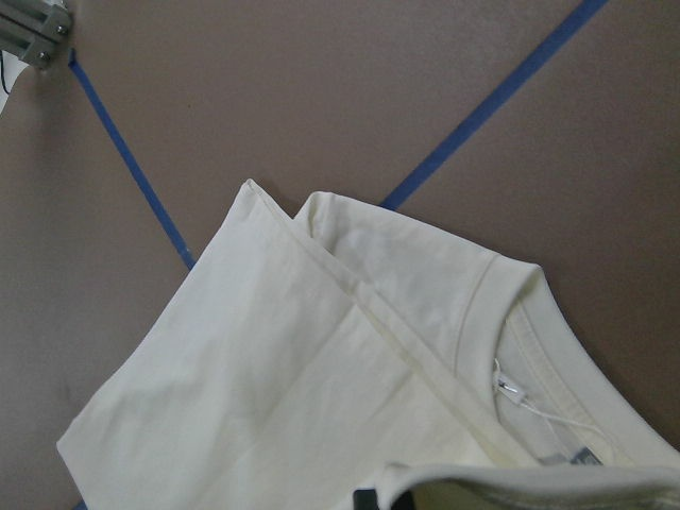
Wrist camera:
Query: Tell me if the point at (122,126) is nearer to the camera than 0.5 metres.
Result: Yes.
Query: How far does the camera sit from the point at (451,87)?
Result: The point at (451,87) has a depth from the camera of 0.287 metres.
